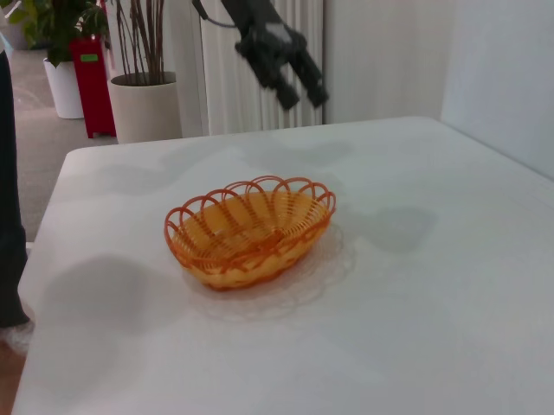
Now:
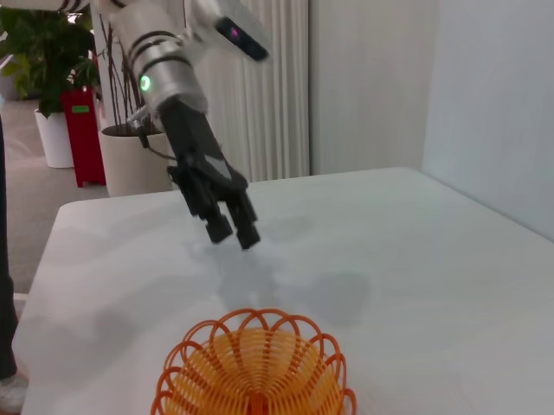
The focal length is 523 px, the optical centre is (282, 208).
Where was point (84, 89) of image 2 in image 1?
[92, 37]
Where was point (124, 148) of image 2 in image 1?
[133, 97]
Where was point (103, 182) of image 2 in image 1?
[113, 133]
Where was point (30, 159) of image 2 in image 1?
[40, 110]
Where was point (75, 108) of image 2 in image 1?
[84, 57]
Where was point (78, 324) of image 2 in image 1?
[86, 266]
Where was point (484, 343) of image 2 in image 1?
[501, 291]
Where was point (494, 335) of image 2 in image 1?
[512, 284]
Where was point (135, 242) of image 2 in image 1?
[144, 187]
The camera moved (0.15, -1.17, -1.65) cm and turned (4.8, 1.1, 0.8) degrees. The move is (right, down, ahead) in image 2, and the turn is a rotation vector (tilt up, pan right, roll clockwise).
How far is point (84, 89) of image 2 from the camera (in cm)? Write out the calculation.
Same point in image 1: (92, 37)
Lens distortion: small
Corrected for the turn = (92, 37) rotated by (-4.8, -1.1, -0.8) degrees = (83, 86)
Disparity in y = 86 − 89 = -3 px, too small to triangulate
Depth ≈ 312.4 cm
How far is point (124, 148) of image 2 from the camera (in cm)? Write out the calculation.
Same point in image 1: (133, 97)
Lens distortion: small
Corrected for the turn = (133, 97) rotated by (-4.8, -1.1, -0.8) degrees = (123, 144)
Disparity in y = 144 − 148 = -4 px, too small to triangulate
Depth ≈ 229.6 cm
